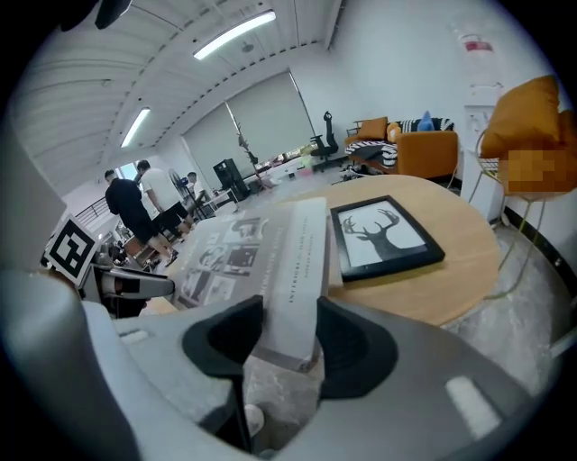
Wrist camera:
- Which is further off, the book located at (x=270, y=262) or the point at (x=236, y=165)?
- Between the book located at (x=270, y=262) and the point at (x=236, y=165), the greater distance from the camera belongs to the point at (x=236, y=165).
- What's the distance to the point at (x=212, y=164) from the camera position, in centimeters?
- In this image, the depth of the point at (x=212, y=164) is roughly 320.1 centimeters.
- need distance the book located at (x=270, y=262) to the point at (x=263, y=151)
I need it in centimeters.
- Between the book located at (x=270, y=262) and the point at (x=263, y=151), the distance is 351.1 centimeters.
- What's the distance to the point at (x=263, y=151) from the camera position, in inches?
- The distance between the lens and the point at (x=263, y=151) is 118.0 inches.
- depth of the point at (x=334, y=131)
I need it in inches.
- The z-distance from the camera to the point at (x=334, y=131) is 96.4 inches.
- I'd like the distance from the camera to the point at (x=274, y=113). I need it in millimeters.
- Seen from the camera, the point at (x=274, y=113) lies at a depth of 2501 millimeters.
